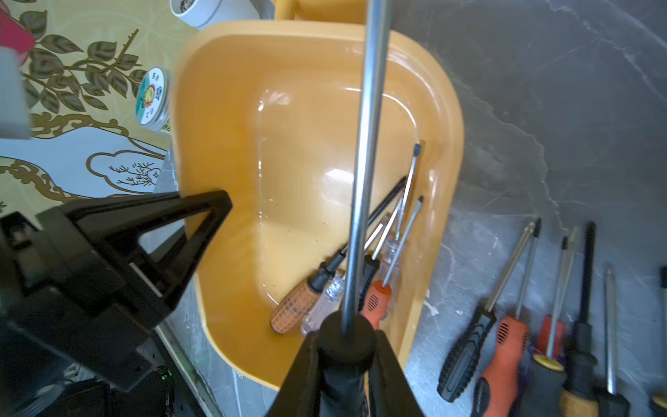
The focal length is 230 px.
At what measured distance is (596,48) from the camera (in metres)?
0.172

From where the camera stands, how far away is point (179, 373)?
34.7cm

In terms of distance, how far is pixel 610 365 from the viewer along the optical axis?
15.2 cm

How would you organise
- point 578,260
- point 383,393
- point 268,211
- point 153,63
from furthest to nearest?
point 153,63 > point 268,211 > point 578,260 > point 383,393

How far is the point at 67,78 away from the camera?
363 millimetres

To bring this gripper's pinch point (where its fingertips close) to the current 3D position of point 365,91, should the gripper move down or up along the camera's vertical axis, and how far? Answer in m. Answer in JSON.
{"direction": "up", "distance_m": 0.080}

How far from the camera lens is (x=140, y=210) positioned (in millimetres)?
140

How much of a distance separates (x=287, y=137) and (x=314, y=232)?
84 millimetres

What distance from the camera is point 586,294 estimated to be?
6.31 inches

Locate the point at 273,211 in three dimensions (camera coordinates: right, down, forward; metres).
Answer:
(-0.064, 0.002, 0.229)

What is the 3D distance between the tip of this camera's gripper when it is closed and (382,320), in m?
0.112

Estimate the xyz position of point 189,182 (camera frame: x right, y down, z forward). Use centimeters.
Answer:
(-10.7, -1.8, 16.8)

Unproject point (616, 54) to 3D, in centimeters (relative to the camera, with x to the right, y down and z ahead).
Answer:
(19.8, -10.3, 16.6)

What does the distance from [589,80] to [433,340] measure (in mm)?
222

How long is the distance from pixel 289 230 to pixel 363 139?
0.175 meters

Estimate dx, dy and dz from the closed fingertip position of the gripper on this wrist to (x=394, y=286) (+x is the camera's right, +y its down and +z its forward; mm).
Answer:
(45, 8, 96)

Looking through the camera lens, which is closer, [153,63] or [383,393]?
[383,393]

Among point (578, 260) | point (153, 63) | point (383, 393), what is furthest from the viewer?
point (153, 63)

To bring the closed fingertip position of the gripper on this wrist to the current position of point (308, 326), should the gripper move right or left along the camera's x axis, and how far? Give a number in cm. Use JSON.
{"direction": "left", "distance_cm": 2.9}

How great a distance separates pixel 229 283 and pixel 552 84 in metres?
0.312

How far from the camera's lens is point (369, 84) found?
0.061 metres

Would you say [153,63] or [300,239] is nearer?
[300,239]

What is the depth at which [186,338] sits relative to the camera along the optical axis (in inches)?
14.01

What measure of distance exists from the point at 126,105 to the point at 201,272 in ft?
1.404

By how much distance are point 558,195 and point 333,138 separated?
0.572 feet

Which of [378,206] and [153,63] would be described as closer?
[378,206]

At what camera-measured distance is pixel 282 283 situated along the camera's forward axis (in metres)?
0.246
